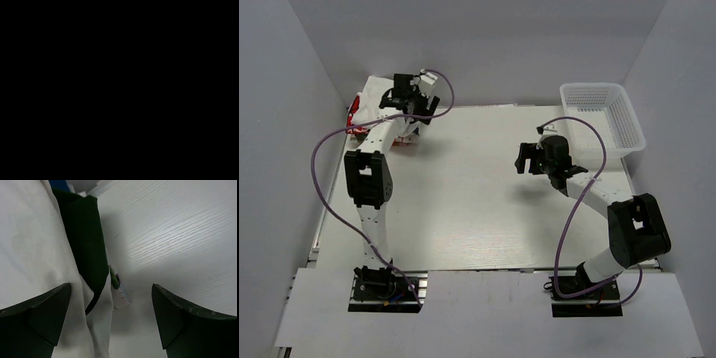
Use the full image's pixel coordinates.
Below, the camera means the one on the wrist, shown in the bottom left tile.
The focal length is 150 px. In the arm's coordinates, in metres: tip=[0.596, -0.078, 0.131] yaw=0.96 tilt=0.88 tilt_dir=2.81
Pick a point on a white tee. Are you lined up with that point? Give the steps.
White tee: at (33, 250)
Spot straight below the gripper: (133, 276)
Gap right in the picture ≈ -0.080 m
Gap up in the picture ≈ 0.037 m
Picture right, in the arm's axes = (cos(yaw), sin(yaw)) = (cos(0.96), sin(0.96)) = (0.574, 0.819)
Picture up, in the arm's axes = (-sin(yaw), cos(yaw)) = (-0.819, 0.574)
Move = gap right · picture right + gap up · picture up = -0.080 · (0.574, 0.819) + 0.037 · (-0.819, 0.574) = (-0.076, -0.044) m
Goal = tip + move = (0.596, -0.078) + (-0.076, -0.044) = (0.520, -0.122) m
Distance to move = √((-0.076)² + (-0.044)²) = 0.088 m
Lined up (within 0.02 m)? 0.088 ≥ 0.02, so no
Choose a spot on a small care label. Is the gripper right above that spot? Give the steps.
Small care label: at (121, 295)
Spot straight below the gripper: (133, 276)
Gap right in the picture ≈ -0.015 m
Gap up in the picture ≈ -0.030 m
Picture right, in the arm's axes = (cos(yaw), sin(yaw)) = (cos(0.96), sin(0.96)) = (0.574, 0.819)
Picture up, in the arm's axes = (-sin(yaw), cos(yaw)) = (-0.819, 0.574)
Move = gap right · picture right + gap up · picture up = -0.015 · (0.574, 0.819) + (-0.030) · (-0.819, 0.574) = (0.016, -0.030) m
Goal = tip + move = (0.596, -0.078) + (0.016, -0.030) = (0.612, -0.108) m
Distance to move = √(0.016² + (-0.030)²) = 0.034 m
Lined up (within 0.02 m)? 0.034 ≥ 0.02, so no
